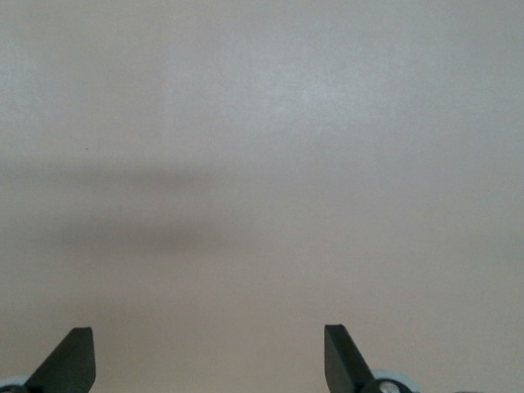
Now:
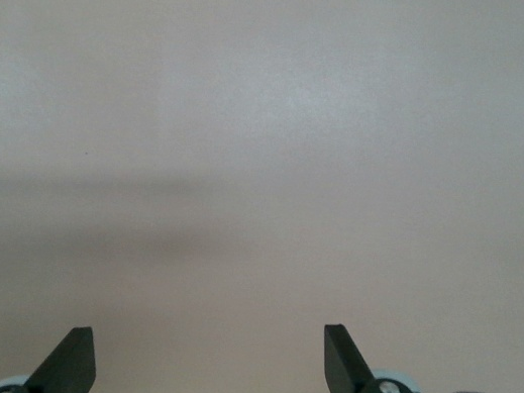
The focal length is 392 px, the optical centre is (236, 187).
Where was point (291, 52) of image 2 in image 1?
[307, 41]
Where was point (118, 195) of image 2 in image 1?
[121, 193]
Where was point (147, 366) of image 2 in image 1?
[151, 372]
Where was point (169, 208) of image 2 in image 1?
[174, 208]
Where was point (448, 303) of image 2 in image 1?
[470, 311]
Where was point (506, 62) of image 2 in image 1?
out of view
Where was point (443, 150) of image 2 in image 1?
[468, 148]
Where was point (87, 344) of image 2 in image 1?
on the gripper
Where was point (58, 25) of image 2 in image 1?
[57, 11]
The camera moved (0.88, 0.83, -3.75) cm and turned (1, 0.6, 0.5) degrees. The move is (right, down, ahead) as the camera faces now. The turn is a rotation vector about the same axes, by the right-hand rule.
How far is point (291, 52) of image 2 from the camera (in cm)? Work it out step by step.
Match in image 1: (307, 41)
Lens distortion: small
Corrected for the turn = (307, 41) rotated by (-1, -0.6, -0.5) degrees = (301, 48)
Parallax in x = 301 − 291 = 10 px
Pixels from centre = 301 − 236 = 65 px
Depth = (focal length × move right − pixels from centre × move ahead) ÷ parallax = (392 × 0.88 − 65 × (-3.75)) ÷ 10 = (344.96 − (-243.75)) ÷ 10 = 588.71 ÷ 10 = 58.9 cm
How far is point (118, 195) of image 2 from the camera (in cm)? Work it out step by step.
Match in image 1: (121, 193)
Lens distortion: small
Corrected for the turn = (121, 193) rotated by (-1, -0.6, -0.5) degrees = (117, 201)
Parallax in y = 201 − 195 = 6 px, too small to triangulate
Estimated depth ≈ 61.4 cm
